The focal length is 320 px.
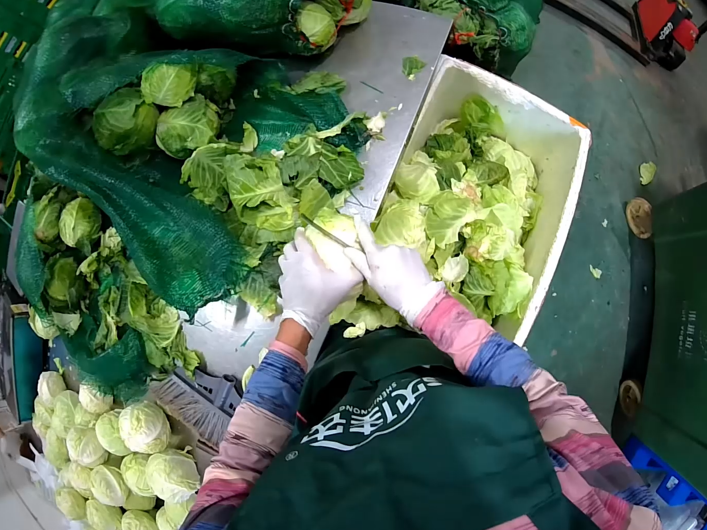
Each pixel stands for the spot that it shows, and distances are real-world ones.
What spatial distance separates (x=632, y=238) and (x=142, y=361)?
2047 mm

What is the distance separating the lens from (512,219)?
68.0cm

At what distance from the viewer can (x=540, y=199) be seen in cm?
79.3

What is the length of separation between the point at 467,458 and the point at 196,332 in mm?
588

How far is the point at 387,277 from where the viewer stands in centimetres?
39.9

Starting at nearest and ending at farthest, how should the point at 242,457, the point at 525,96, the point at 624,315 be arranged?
the point at 242,457 < the point at 525,96 < the point at 624,315

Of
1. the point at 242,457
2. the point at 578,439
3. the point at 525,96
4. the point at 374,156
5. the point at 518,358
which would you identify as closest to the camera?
the point at 578,439

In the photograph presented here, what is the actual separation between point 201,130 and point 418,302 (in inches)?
19.13

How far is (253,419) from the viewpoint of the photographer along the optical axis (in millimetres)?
319

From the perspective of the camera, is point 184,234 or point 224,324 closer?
point 184,234

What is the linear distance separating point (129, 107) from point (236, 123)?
0.246 metres

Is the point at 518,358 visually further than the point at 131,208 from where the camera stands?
No

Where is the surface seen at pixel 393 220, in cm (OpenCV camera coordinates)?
(7.7, -8.5, 60.1)

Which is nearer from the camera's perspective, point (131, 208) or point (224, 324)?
point (131, 208)

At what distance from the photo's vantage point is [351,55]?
582mm

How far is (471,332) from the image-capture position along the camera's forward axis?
35.5cm

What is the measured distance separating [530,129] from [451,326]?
702 mm

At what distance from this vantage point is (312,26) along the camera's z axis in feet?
1.542

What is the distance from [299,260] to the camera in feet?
1.372

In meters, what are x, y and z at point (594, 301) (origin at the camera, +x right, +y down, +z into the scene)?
(1.156, 0.164, 1.191)

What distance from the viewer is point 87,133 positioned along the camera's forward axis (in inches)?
16.20

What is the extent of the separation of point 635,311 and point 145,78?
2109 mm

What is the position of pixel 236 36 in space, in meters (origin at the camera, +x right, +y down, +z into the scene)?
(-0.216, -0.435, 0.454)
